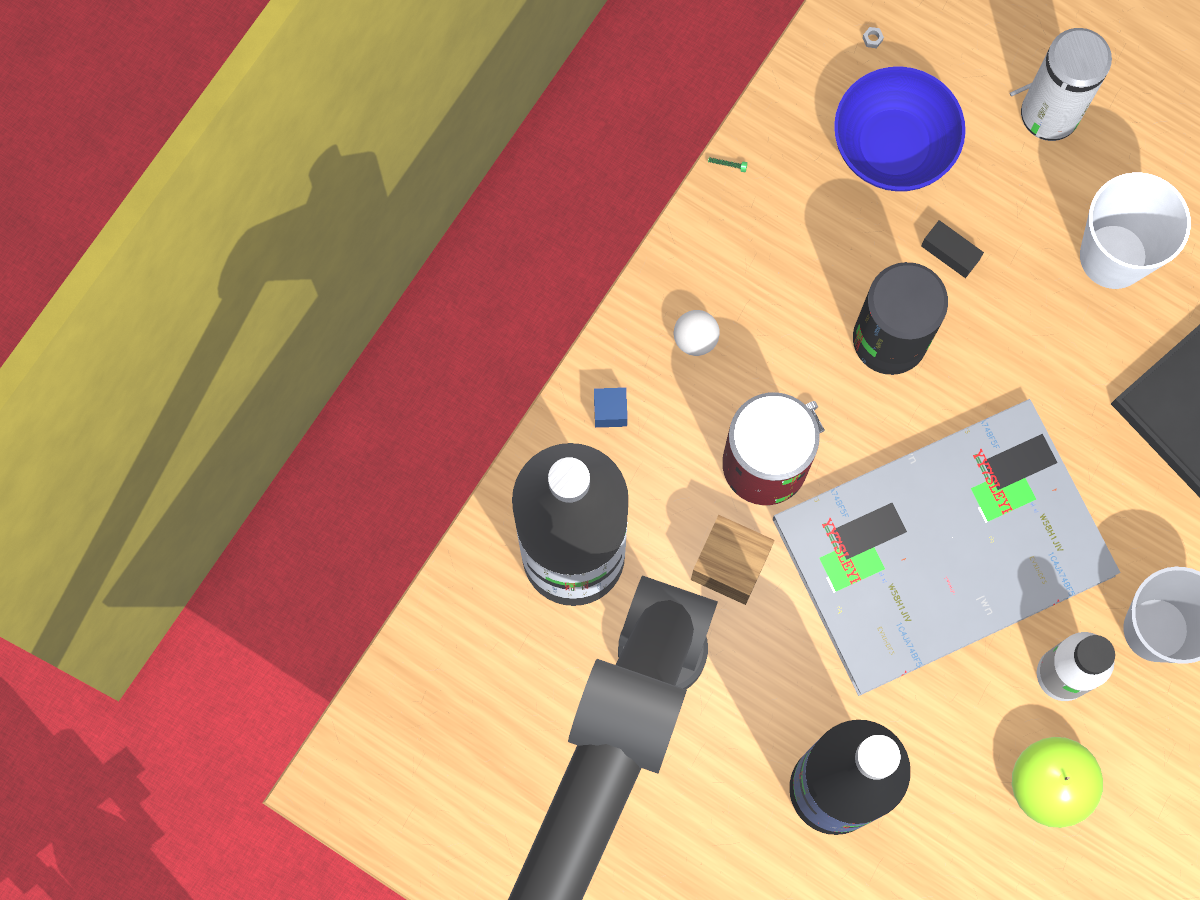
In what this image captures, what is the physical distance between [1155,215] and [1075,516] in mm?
271

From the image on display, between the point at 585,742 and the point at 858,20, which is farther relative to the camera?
the point at 858,20

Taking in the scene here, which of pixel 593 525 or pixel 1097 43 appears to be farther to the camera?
pixel 1097 43

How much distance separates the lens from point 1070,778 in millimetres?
1794

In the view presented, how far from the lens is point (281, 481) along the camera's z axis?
259.2 cm

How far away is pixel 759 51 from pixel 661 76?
124mm

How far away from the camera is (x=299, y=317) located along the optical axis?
2.31 m

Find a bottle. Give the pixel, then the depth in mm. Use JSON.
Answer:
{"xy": [571, 522], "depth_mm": 1637}

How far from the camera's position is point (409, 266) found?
259.9cm

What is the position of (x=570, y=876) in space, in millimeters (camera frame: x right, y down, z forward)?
(-19, 273, 1427)

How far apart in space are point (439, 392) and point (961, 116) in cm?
86.4

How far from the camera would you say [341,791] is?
1.86 meters

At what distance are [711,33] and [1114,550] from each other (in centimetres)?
105.2

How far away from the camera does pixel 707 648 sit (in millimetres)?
1854

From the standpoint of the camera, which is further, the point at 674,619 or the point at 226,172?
the point at 226,172

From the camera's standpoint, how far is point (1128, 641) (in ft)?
6.15

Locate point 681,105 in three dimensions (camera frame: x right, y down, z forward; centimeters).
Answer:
(9.9, -41.7, 269.7)

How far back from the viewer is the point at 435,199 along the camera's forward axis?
2.53 meters
